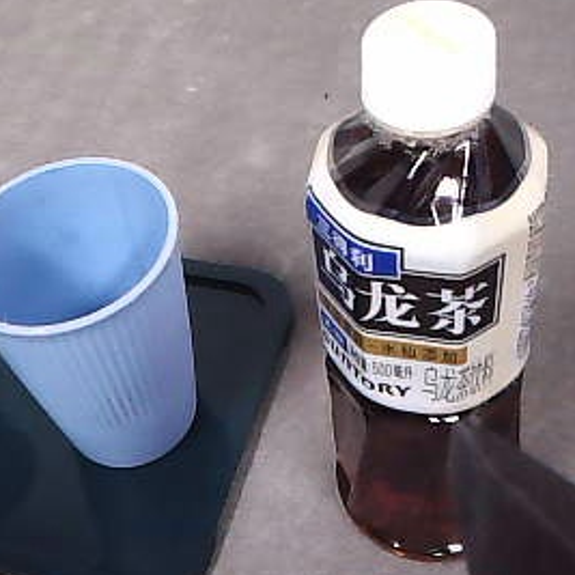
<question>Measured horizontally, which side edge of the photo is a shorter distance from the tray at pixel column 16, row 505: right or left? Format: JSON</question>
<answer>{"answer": "left"}</answer>
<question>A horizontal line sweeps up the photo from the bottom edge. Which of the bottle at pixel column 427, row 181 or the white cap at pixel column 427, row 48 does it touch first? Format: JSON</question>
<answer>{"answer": "the bottle"}</answer>
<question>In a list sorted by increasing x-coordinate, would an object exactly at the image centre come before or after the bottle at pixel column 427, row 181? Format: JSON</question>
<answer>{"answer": "before"}</answer>
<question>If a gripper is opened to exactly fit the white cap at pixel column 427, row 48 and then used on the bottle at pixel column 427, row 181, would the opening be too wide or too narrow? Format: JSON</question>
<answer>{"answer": "too narrow"}</answer>
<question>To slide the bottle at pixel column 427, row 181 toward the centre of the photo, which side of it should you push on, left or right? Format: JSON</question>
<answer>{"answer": "right"}</answer>
